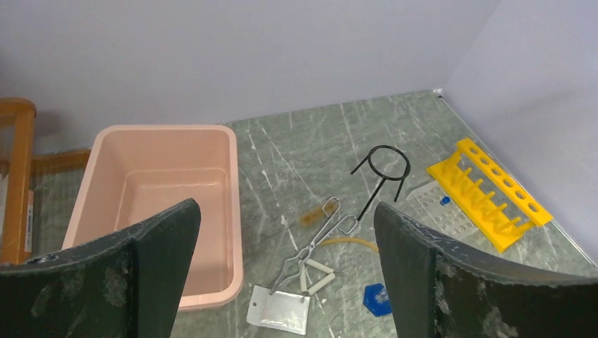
The yellow tube rack is approximately 119 mm in width.
In camera coordinates, the pink tub has a depth of 559 mm.
